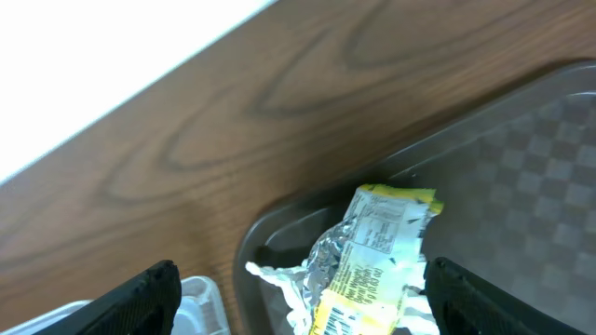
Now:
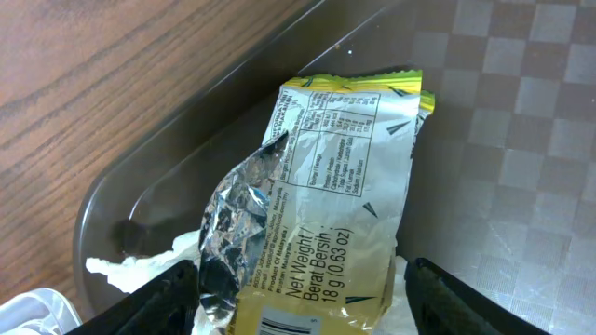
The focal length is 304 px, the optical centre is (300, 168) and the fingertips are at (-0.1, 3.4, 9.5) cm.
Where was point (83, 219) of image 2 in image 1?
[245, 238]
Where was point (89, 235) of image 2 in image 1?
[245, 249]
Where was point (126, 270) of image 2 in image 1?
[269, 272]
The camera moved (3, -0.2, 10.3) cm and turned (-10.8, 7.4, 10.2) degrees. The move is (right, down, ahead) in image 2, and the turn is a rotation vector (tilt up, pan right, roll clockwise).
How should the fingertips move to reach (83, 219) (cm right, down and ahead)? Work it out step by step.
Same point in image 1: (245, 238)
Lens distortion: small
Without the rotation = (245, 238) rotated by (10.8, -7.4, -10.2) degrees = (214, 193)
Disparity in x = 214 - 83 = 131 px
Pixels from centre = 214 - 300 = -86 px
Depth = (focal length · move right - pixels from centre · move ahead) / disparity = (304 · 3 - (-86) · 10.3) / 131 = (912 - (-885.8)) / 131 = 1797.8 / 131 = 13.7 cm
Right of the camera = (x - centre x) · depth / focal length = (83 - 300) · 13.7 / 304 = -9.8 cm
Down from the camera = (y - centre y) · depth / focal length = (219 - 168) · 13.7 / 304 = 2.3 cm
From the fingertips = (right, down, depth) - fingertips = (-9.8, 2.3, 13.7) - (-0.1, 3.4, 9.5) = (-9.7, -1.1, 4.2) cm
Between the fingers? no
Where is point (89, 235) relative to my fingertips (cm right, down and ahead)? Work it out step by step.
Same point in image 1: (245, 249)
Lens distortion: small
Without the rotation = (245, 249) rotated by (10.8, -7.4, -10.2) degrees = (216, 203)
Disparity in x = 216 - 89 = 127 px
Pixels from centre = 216 - 300 = -84 px
Depth = (focal length · move right - pixels from centre · move ahead) / disparity = (304 · 3 - (-84) · 10.3) / 127 = (912 - (-865.2)) / 127 = 1777.2 / 127 = 14.0 cm
Right of the camera = (x - centre x) · depth / focal length = (89 - 300) · 14.0 / 304 = -9.7 cm
Down from the camera = (y - centre y) · depth / focal length = (235 - 168) · 14.0 / 304 = 3.1 cm
From the fingertips = (right, down, depth) - fingertips = (-9.7, 3.1, 14.0) - (-0.1, 3.4, 9.5) = (-9.6, -0.3, 4.5) cm
Between the fingers? no
